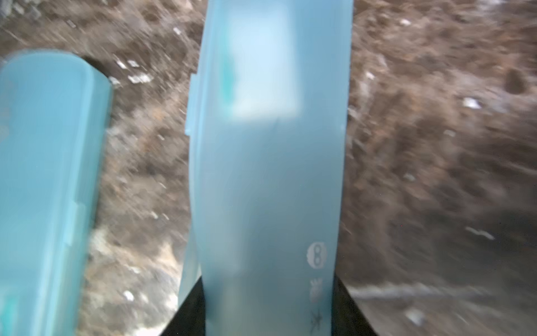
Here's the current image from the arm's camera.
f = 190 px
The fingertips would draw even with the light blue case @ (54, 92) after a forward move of 3 inches.
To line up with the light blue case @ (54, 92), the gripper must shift left.
